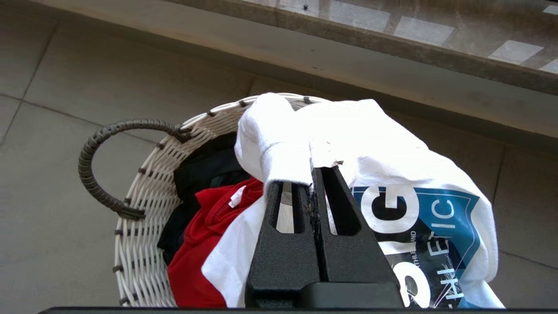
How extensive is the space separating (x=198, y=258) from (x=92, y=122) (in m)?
0.601

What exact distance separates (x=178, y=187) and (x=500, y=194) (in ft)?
2.073

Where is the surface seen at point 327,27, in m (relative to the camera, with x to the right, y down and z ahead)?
(0.070, -0.197, 0.427)

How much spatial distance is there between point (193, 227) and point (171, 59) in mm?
554

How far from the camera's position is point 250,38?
55.6 cm

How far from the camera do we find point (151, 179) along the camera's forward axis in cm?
35.6

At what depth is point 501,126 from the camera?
1.805 feet

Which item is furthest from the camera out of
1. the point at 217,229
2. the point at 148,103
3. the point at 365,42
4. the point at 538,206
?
the point at 148,103

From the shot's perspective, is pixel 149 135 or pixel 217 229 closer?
pixel 217 229

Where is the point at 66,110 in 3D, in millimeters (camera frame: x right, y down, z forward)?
(-574, -128, 749)

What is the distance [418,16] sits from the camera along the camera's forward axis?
0.403 metres

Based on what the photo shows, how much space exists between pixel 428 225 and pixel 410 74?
35.6 centimetres

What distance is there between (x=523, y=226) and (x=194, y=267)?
25.22 inches

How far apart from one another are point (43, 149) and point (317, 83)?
0.726 meters

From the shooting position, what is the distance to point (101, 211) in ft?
2.247

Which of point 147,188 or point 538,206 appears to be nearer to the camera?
point 147,188

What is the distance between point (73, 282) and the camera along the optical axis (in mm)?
661

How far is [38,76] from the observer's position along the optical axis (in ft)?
2.548

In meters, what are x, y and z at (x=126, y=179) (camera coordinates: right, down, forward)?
(-0.381, 0.053, 0.691)

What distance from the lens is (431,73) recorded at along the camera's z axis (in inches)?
18.54

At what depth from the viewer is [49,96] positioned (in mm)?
762

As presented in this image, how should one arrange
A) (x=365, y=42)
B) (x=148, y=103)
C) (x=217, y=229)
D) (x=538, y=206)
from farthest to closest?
(x=148, y=103) → (x=538, y=206) → (x=365, y=42) → (x=217, y=229)
